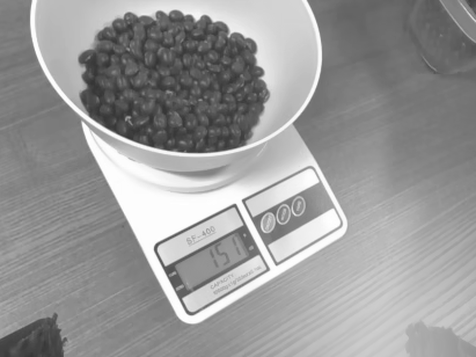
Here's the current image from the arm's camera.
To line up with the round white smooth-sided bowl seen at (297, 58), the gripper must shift right.
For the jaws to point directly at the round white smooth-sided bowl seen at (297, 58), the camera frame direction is up.
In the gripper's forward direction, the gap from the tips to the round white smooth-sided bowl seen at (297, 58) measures 20.3 cm.
